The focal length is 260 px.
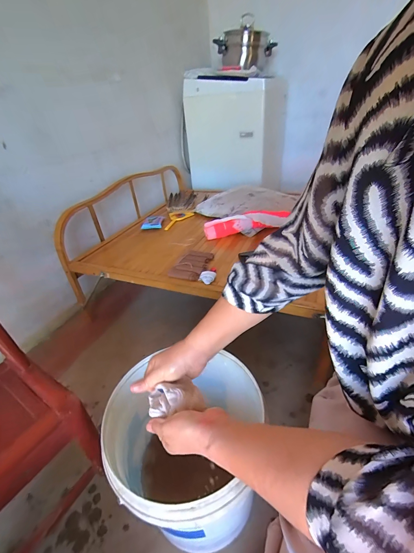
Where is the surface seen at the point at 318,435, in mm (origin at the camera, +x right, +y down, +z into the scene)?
(105, 149, 247)

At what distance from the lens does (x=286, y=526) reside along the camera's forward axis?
233mm

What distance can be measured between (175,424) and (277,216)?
90.9 centimetres

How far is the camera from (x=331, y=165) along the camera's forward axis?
231 mm

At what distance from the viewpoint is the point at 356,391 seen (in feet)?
0.884

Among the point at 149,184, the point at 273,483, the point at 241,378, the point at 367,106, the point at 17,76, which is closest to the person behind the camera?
the point at 367,106

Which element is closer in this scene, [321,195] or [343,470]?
[343,470]

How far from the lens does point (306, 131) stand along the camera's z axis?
78.69 inches

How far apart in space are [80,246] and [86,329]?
0.377m

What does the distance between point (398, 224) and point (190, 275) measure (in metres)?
0.681

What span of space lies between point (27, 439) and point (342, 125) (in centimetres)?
66.0

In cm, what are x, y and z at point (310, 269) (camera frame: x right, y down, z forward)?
(12.4, -0.8, 31.3)

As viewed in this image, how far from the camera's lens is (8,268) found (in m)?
0.924

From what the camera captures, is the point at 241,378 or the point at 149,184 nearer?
the point at 241,378

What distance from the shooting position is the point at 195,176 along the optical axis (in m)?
1.925

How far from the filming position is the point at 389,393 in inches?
9.06

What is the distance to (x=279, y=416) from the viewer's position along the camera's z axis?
777mm

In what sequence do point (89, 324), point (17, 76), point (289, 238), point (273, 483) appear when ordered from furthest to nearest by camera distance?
1. point (89, 324)
2. point (17, 76)
3. point (289, 238)
4. point (273, 483)

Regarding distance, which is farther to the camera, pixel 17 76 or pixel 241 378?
pixel 17 76

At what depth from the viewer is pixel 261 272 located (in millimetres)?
378

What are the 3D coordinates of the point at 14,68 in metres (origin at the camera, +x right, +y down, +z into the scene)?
(-0.595, -0.641, 0.812)

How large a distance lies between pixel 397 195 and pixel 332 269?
7.6cm

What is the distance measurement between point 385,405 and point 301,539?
0.131 meters
